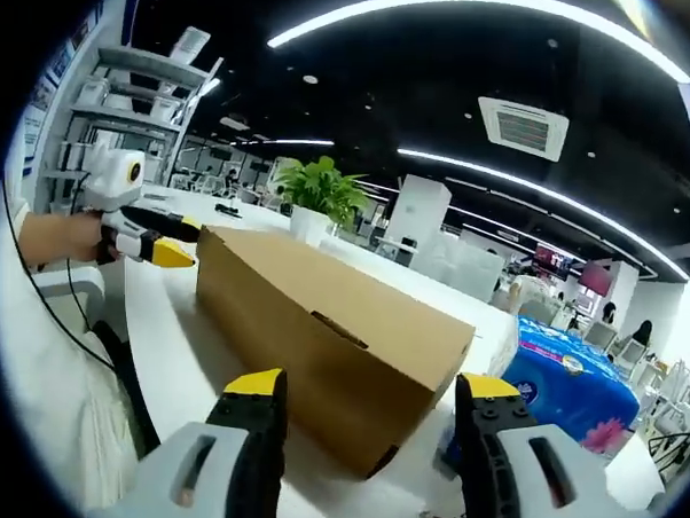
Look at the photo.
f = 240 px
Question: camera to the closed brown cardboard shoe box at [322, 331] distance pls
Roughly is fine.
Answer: 0.13 meters

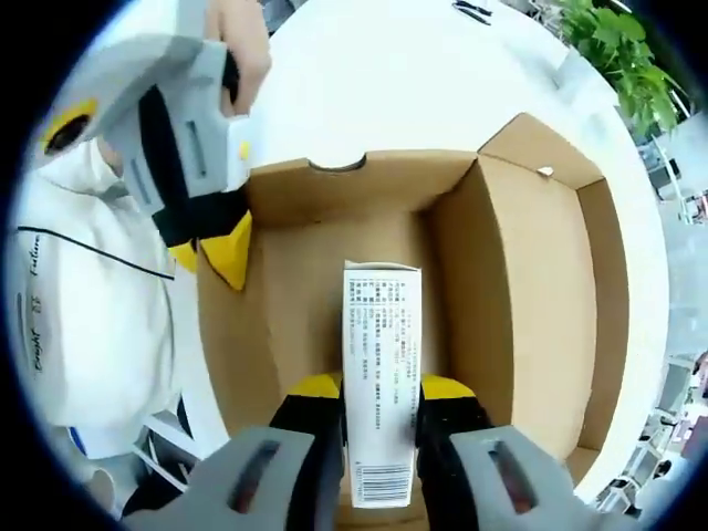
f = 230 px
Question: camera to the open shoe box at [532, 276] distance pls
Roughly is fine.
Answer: 0.11 meters

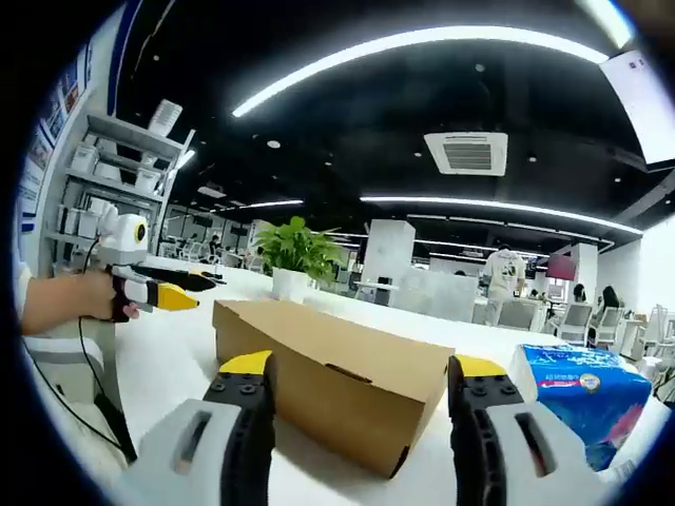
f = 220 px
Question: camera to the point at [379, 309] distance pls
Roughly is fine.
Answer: 1.08 meters

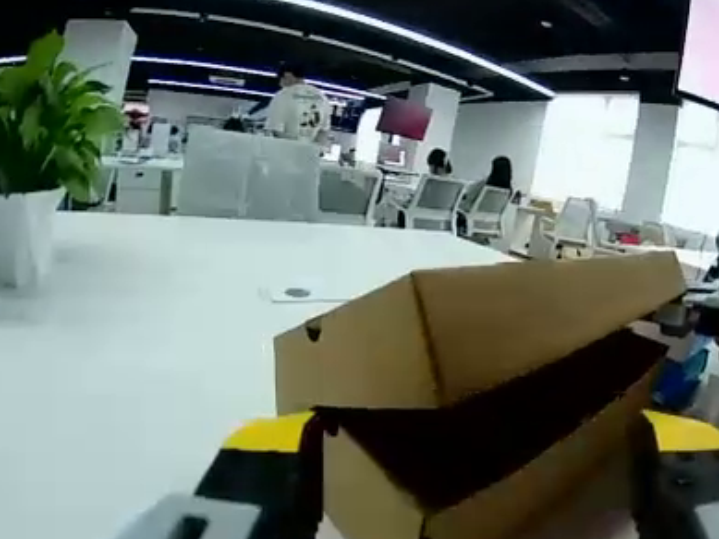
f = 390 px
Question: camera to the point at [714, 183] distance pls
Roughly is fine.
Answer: 3.00 meters

